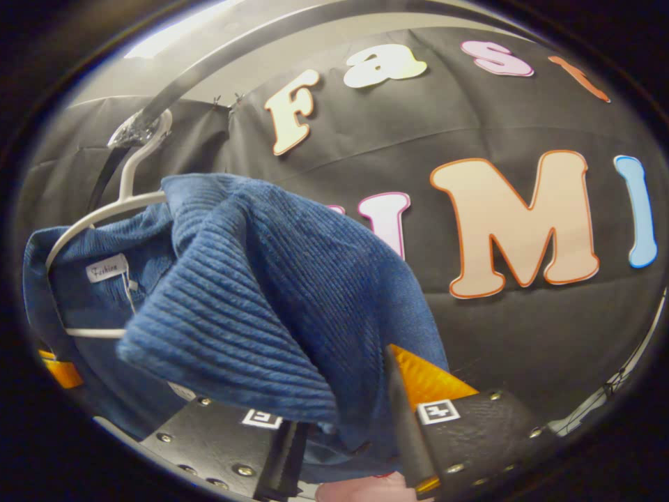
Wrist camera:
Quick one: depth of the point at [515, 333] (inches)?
13.2

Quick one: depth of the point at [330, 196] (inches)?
26.3

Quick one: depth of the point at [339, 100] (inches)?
24.0

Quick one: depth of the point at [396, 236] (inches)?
21.1

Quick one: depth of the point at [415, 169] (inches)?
19.5

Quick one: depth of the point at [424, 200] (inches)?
19.1

